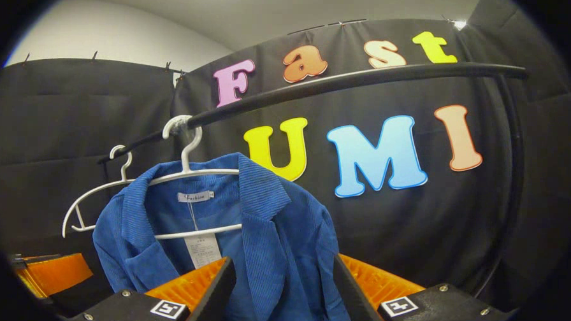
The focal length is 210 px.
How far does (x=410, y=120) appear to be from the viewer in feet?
2.262

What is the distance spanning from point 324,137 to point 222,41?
2.689m

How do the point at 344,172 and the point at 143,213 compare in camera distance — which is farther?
the point at 344,172

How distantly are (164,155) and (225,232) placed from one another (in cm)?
112.8

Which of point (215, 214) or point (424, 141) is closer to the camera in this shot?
point (215, 214)

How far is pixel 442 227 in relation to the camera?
0.582 meters

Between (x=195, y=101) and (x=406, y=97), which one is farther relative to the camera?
(x=195, y=101)

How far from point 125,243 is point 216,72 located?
48.18 inches

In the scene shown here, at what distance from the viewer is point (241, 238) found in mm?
278

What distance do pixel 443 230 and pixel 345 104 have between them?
2.379 feet

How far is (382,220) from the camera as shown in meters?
0.687

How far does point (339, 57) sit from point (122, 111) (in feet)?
4.592

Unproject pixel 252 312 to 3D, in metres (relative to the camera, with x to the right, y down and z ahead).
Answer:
(-0.061, 0.312, 0.269)

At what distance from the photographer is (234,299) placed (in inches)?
10.74

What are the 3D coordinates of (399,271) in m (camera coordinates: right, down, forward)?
(0.468, 0.508, 0.624)

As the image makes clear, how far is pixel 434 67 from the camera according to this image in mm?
135

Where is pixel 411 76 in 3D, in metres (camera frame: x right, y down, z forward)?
(0.118, -0.091, 0.149)

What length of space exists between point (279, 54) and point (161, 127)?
3.087ft

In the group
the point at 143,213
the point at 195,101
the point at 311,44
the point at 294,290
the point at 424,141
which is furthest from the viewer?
the point at 195,101

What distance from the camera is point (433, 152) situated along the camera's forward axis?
2.092 ft

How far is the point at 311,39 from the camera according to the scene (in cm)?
91.7

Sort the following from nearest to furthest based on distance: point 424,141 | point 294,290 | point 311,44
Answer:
point 294,290, point 424,141, point 311,44

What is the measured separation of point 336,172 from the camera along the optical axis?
79.6cm
